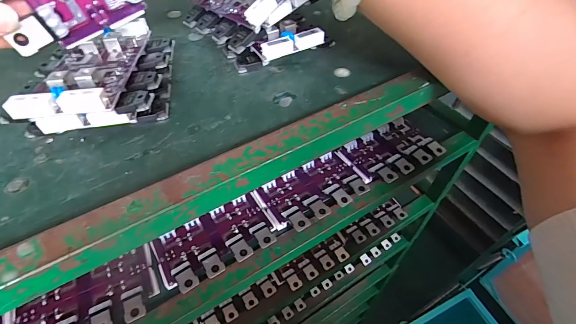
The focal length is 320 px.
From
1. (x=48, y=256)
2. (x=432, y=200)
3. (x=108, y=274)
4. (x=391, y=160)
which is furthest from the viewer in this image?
(x=432, y=200)

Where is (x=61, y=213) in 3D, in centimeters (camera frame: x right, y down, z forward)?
(-11.9, 2.7, 16.8)

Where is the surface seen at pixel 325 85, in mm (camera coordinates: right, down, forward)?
(28, -57, 238)

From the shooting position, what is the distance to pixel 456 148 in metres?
0.391

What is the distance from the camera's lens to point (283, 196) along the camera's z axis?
0.327 meters

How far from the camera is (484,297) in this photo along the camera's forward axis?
1086mm

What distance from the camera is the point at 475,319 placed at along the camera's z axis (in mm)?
1094

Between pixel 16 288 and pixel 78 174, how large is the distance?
0.067m

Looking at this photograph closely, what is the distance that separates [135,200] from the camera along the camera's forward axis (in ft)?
0.539

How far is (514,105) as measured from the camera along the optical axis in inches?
8.32

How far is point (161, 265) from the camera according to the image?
280mm

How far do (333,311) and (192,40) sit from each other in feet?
2.072

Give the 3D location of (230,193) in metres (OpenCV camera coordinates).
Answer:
(-0.033, 0.018, 0.181)

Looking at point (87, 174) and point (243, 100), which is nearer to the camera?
point (87, 174)

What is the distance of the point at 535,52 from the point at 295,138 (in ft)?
0.514

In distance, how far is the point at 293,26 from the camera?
0.261 m

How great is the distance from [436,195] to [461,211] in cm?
105.1

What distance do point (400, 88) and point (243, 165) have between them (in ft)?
0.407

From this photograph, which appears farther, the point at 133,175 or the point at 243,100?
the point at 243,100

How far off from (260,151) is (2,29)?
0.139 metres

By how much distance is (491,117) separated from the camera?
8.88 inches

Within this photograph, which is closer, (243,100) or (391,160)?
(243,100)

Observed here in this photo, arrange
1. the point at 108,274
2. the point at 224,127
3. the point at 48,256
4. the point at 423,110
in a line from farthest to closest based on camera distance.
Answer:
the point at 423,110, the point at 108,274, the point at 224,127, the point at 48,256
